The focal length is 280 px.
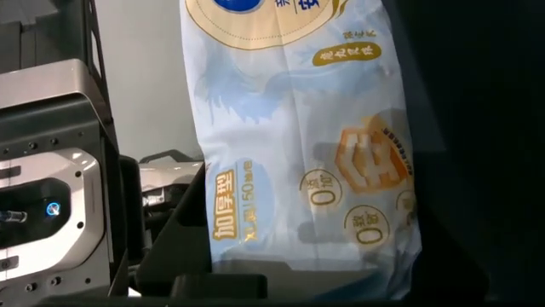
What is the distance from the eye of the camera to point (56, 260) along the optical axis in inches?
11.70

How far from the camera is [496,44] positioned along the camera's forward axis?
18.4 centimetres

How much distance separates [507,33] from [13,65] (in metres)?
0.518

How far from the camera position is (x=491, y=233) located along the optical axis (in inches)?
6.40

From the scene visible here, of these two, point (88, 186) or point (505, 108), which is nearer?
point (505, 108)

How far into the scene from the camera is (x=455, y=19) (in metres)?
0.194

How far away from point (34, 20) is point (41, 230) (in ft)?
0.922

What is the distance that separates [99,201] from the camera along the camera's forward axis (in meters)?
0.326

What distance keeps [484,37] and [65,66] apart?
433mm

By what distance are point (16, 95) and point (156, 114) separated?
88.1 cm

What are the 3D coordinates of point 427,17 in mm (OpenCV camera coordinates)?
(109, -96, 197)

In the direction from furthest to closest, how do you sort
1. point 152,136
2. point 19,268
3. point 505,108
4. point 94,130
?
point 152,136, point 94,130, point 19,268, point 505,108

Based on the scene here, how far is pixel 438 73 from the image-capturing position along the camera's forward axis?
18.8cm

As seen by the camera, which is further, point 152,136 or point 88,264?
point 152,136

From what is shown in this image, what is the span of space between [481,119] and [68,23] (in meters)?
0.476

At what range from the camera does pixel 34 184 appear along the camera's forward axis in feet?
1.060

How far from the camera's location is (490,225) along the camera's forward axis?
164 mm

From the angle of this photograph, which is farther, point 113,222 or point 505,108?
point 113,222

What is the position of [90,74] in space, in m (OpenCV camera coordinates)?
(-0.235, -0.102, 0.361)

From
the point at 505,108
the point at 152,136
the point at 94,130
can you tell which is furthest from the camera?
the point at 152,136

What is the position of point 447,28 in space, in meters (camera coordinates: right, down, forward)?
(0.121, -0.086, 0.193)

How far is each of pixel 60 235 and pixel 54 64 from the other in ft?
0.692

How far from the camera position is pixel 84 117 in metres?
0.353
